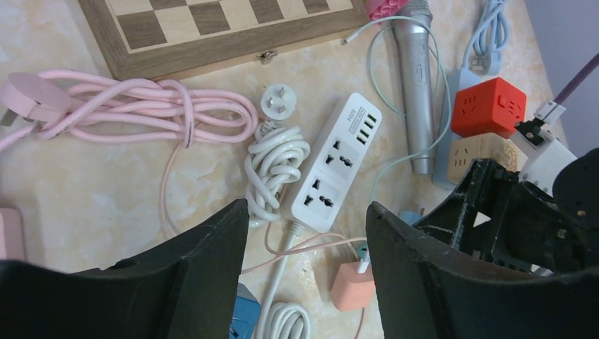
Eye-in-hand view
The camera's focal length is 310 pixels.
Starting at the white power strip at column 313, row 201 in the picture, which direction, left or right, leads horizontally to the beige cube socket?
1. left
2. right
2
Should I advise someone starting from the beige cube socket to search to the left in the image for the white power strip?
1. yes
2. no
1
First claim: the beige cube socket is not nearer the camera than the blue plug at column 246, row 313. Second claim: the blue plug is not nearer the camera than the beige cube socket. Which is accurate, the first claim or the second claim?
1. the second claim
2. the first claim
2
Suppose the wrist-camera picture is spun 180 degrees. Of the white power strip or the beige cube socket, which ends up closer to the image's bottom?
1. the beige cube socket
2. the white power strip
1
